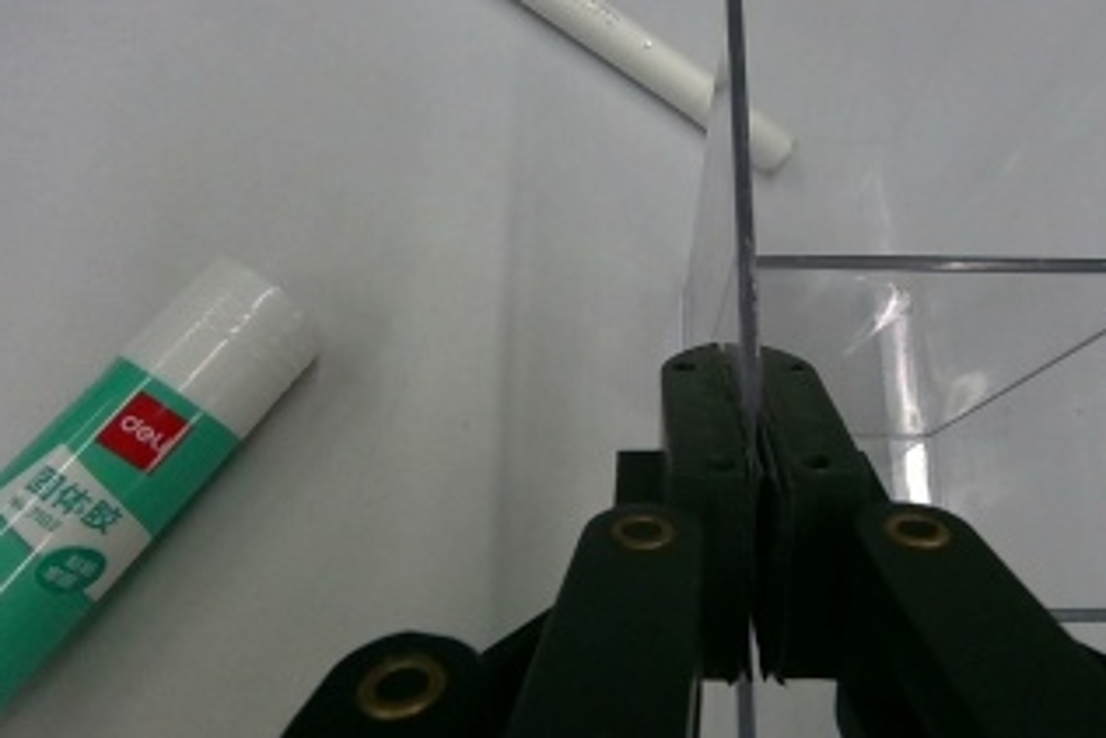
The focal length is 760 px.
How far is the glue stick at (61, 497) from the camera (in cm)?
11.8
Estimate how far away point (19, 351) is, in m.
0.15
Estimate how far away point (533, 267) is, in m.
0.18
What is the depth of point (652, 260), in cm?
19.4
